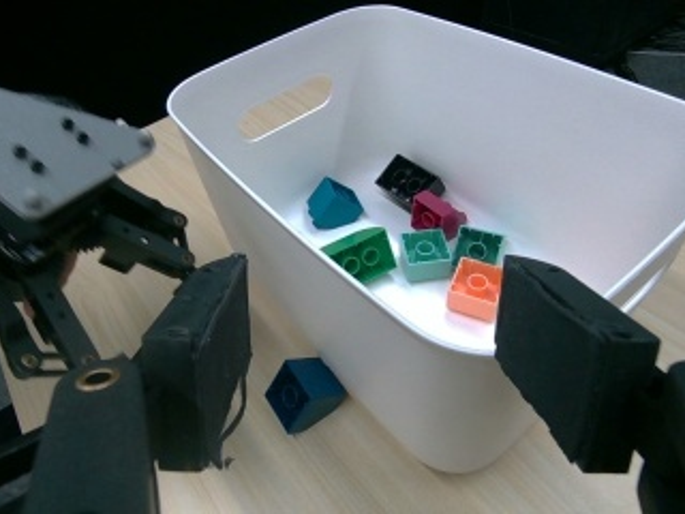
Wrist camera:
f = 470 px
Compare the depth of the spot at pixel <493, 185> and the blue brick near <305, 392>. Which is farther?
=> the spot at pixel <493, 185>
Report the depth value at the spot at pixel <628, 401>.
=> around 0.07 m
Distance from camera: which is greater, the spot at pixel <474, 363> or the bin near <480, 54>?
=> the bin near <480, 54>
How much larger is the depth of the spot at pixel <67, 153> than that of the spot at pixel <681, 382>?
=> around 0.12 m
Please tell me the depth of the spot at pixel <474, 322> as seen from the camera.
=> around 0.32 m
